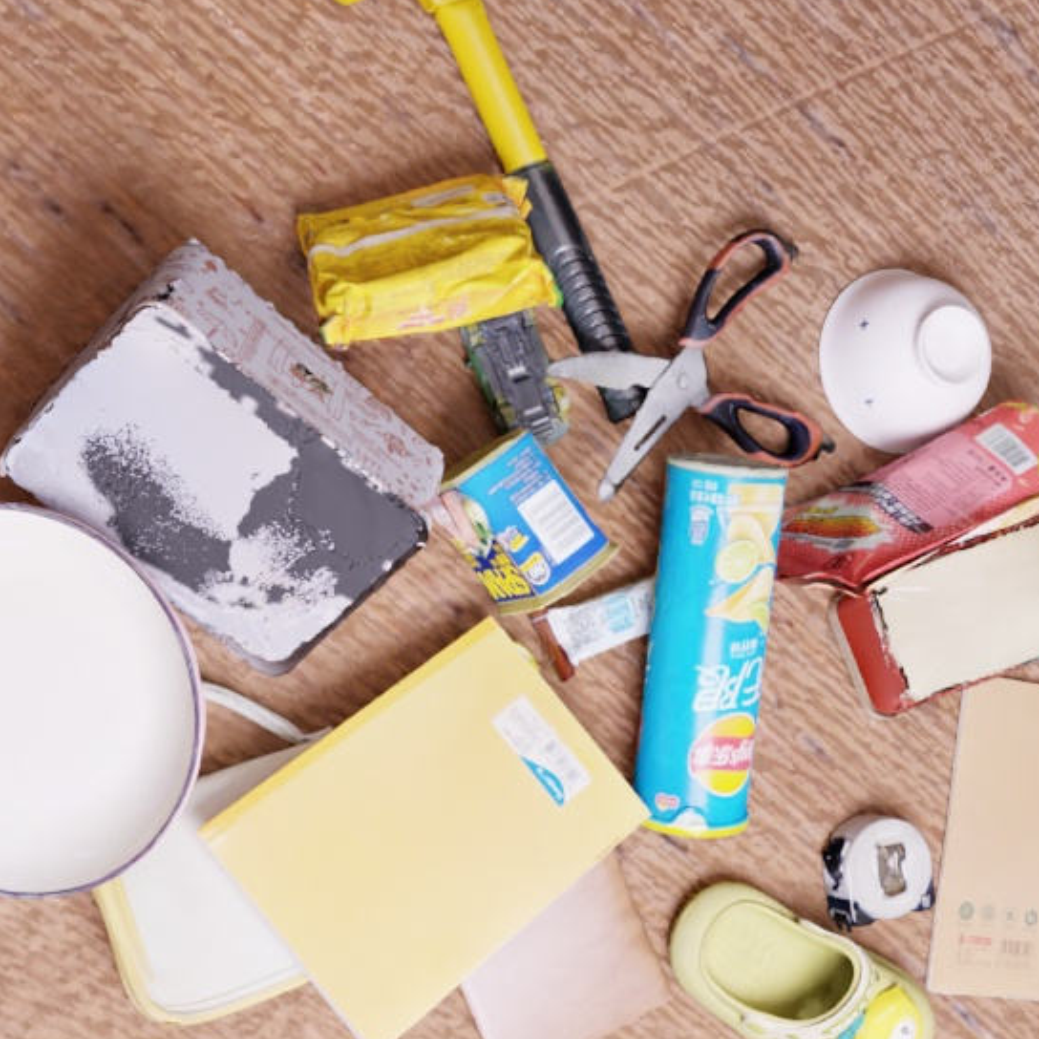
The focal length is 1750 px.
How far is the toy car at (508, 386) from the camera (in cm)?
98.8
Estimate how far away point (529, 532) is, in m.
0.93
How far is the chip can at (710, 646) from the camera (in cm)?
99.6
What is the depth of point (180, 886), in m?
0.89
